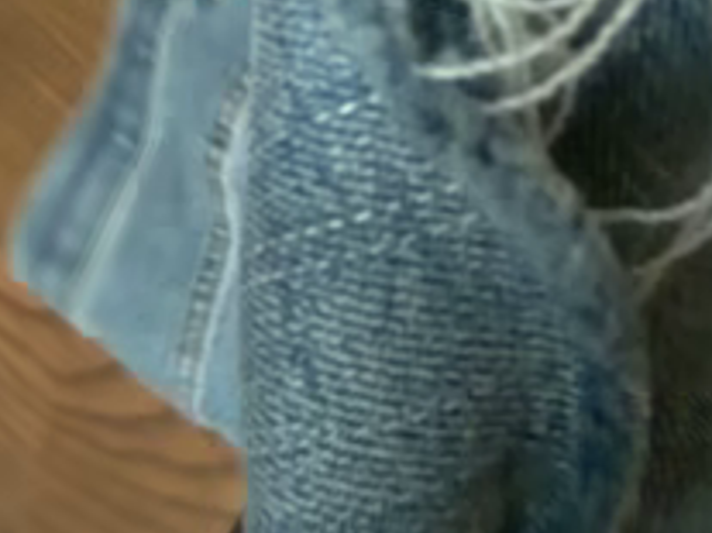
Estimate, in the real 3D scene, the distance from the point at (x=380, y=486) to the point at (x=173, y=428).
35.5 centimeters
I'm checking: the point at (x=331, y=462) further than 3 centimeters from the camera?
yes
Please report the distance between the lens and the point at (x=122, y=235).
36.6 centimeters
Estimate the distance between the camera and the point at (x=380, y=486).
7.2 centimeters
Between the point at (x=63, y=417) and the point at (x=331, y=462), how far is it?
38.9 centimeters
Does the camera see the point at (x=63, y=417) from a shorter distance than the point at (x=187, y=362)?
no
dist the point at (x=122, y=235) to the point at (x=1, y=60)?
15.4 centimeters
How far into the scene is the point at (x=1, y=60), counting from the camera?
47.4 centimeters
